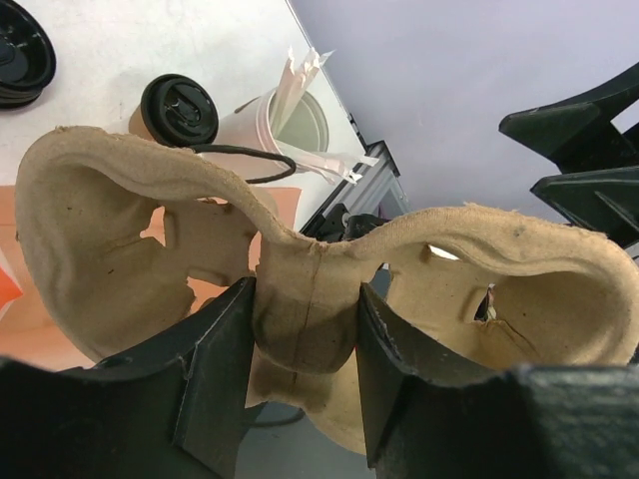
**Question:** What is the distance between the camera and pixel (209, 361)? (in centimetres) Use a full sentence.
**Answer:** Pixel (209, 361) has a depth from the camera of 8.0 centimetres.

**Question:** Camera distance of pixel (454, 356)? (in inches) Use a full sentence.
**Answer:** Looking through the camera, pixel (454, 356) is about 3.1 inches away.

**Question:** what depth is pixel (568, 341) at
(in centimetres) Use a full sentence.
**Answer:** In this image, the depth of pixel (568, 341) is roughly 13.1 centimetres.

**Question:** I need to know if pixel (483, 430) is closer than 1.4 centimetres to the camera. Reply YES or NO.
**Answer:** NO

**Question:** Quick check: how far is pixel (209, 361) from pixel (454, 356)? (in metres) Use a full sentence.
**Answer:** The actual distance between pixel (209, 361) and pixel (454, 356) is close to 0.050 metres.

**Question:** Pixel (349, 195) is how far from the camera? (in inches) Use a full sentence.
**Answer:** Measured from the camera, pixel (349, 195) is 30.7 inches away.

